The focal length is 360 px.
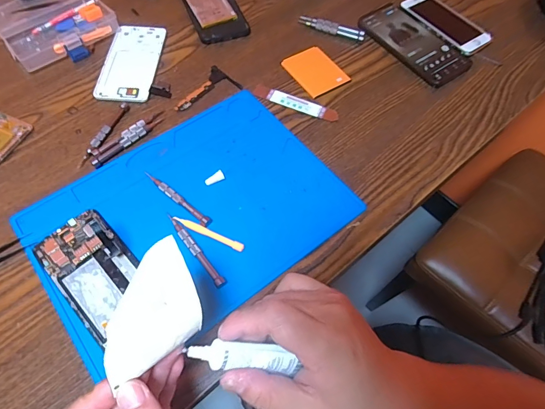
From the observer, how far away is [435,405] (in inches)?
11.27

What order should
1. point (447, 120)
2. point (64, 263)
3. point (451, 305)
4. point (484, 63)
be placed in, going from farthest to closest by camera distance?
point (451, 305)
point (484, 63)
point (447, 120)
point (64, 263)

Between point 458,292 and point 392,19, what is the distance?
0.501m

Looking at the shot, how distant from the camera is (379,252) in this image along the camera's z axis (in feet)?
3.875

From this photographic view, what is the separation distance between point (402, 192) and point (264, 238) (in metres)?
0.173

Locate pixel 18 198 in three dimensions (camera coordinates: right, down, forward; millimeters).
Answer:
(-287, -6, 402)

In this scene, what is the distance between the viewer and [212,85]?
0.499 metres

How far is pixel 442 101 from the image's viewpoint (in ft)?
1.670

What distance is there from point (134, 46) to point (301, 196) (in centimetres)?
33.7

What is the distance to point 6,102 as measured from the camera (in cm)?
46.9

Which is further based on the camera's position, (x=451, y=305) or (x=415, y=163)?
(x=451, y=305)

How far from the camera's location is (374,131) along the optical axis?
18.60 inches

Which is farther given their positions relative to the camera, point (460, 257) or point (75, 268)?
point (460, 257)

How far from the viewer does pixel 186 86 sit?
49.5cm

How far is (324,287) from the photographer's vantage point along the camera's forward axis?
27.7 centimetres

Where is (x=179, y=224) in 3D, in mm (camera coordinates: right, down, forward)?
(-100, 21, 387)

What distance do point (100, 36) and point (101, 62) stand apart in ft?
0.150

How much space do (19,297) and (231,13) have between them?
0.482 meters

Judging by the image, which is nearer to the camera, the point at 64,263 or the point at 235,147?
the point at 64,263

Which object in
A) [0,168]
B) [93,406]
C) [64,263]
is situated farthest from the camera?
[0,168]

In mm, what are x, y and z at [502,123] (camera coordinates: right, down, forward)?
(297, -104, 485)

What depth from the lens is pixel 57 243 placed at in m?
0.366

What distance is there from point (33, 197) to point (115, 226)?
109mm
